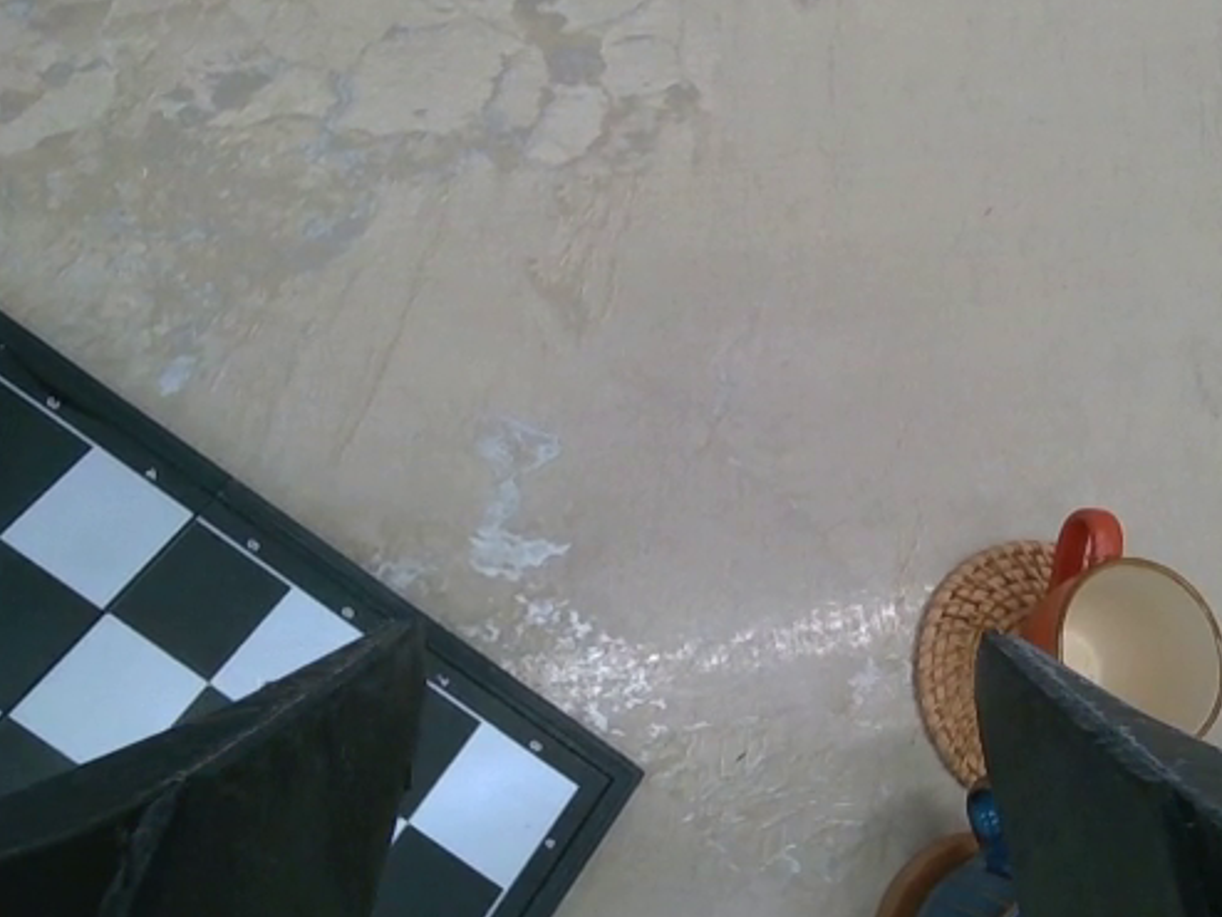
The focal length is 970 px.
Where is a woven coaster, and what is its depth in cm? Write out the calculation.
Pixel: (992, 591)
Endpoints: (935, 746), (1002, 546)
Span in pixels = √((1002 - 935)² + (746 - 546)²) = 211 px
Actual span ≈ 8.1 cm
Distance from the camera = focal length × actual span / span in pixels = 970 × 8.1 / 211 = 37.2 cm
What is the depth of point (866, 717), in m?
0.35
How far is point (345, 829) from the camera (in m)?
0.12
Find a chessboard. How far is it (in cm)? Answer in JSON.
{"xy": [127, 591], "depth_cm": 28.0}
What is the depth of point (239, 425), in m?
0.32
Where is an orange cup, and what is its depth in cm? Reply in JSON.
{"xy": [1119, 615], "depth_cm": 33.3}
